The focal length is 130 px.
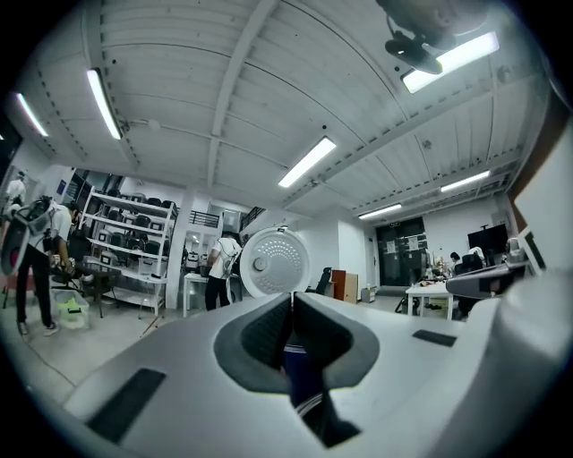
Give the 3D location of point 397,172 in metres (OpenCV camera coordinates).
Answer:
(2.192, -1.151, 2.232)

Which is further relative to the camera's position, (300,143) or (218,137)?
(300,143)

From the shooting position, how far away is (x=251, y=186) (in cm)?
314.0

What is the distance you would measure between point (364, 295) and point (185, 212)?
5.196 m

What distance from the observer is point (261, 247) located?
1.459 feet

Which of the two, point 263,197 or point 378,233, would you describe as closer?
point 263,197

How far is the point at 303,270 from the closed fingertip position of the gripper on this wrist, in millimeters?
403

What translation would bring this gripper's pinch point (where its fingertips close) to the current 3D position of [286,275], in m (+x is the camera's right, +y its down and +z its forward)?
(-0.023, 0.113, 0.350)

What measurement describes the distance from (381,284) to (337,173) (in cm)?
461.9

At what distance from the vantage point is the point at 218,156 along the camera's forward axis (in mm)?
2144

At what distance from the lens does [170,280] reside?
2.086m

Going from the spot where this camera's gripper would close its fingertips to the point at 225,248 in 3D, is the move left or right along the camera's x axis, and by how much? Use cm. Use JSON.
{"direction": "left", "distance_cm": 99.0}

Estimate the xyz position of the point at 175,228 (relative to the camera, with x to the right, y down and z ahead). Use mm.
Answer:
(-2431, 12, 2369)

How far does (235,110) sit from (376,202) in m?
3.917

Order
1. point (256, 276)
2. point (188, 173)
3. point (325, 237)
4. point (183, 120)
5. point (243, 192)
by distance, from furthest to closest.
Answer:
point (325, 237) → point (243, 192) → point (188, 173) → point (183, 120) → point (256, 276)

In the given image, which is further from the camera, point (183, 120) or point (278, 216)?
point (278, 216)

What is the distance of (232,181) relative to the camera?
9.570ft

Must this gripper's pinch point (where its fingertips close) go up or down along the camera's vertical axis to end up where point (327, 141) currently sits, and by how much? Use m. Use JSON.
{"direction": "up", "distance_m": 1.069}

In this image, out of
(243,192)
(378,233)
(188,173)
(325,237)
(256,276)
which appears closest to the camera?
(256,276)

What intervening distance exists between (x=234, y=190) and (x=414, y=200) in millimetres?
5034

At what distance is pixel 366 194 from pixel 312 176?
1605 millimetres

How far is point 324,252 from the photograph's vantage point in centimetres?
386.5

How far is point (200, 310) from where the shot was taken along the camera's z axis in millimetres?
2149

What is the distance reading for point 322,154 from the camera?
159.3 centimetres

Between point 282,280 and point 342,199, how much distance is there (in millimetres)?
3526

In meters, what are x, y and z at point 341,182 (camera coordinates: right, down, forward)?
(1.148, -1.014, 2.839)

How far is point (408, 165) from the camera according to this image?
1.979 meters
